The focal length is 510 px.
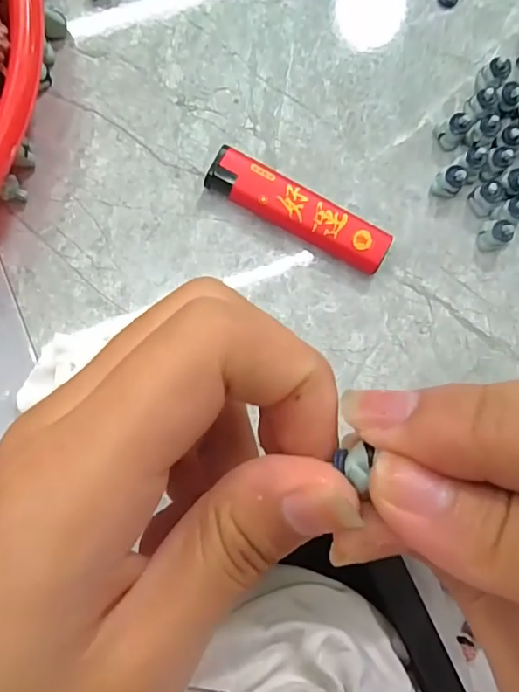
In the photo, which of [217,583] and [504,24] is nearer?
[217,583]

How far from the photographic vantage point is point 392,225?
0.215 m

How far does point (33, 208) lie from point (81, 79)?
2.30 inches

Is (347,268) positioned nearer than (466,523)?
No

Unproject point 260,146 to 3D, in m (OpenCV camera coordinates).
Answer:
(0.001, -0.085, 0.214)

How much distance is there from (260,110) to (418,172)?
0.238 feet

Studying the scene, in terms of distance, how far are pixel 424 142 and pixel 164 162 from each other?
11.2 cm

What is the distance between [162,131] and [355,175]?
0.083 m

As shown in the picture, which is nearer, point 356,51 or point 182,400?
point 182,400

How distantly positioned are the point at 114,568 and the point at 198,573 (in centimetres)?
1.7

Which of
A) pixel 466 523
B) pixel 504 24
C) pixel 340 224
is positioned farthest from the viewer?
pixel 504 24

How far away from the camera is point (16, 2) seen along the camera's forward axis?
18.2 cm

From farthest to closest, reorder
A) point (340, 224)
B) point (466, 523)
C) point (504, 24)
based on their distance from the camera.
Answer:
point (504, 24) → point (340, 224) → point (466, 523)

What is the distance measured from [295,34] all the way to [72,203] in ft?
0.397

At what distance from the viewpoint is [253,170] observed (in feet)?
0.662

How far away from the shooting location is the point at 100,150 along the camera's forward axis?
0.684 ft

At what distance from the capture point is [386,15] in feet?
0.732

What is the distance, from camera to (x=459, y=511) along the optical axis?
0.079 meters

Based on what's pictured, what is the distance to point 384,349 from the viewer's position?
21.0 centimetres

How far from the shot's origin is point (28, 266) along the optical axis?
202 mm

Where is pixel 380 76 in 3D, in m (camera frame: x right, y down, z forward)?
(0.053, -0.118, 0.220)

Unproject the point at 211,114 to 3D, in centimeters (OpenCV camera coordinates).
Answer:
(-2.0, -9.8, 21.4)

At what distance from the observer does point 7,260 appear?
20.2 centimetres
